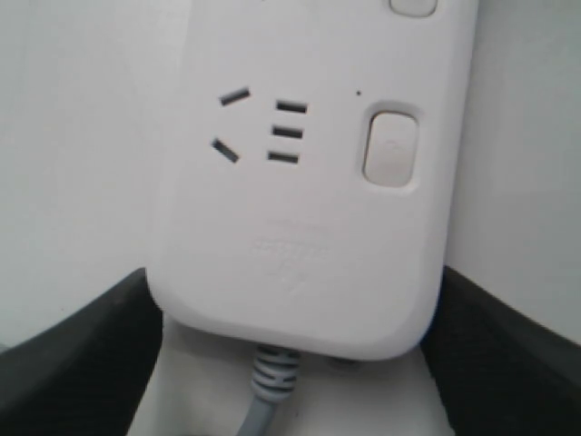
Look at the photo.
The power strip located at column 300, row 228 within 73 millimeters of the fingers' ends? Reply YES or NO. YES
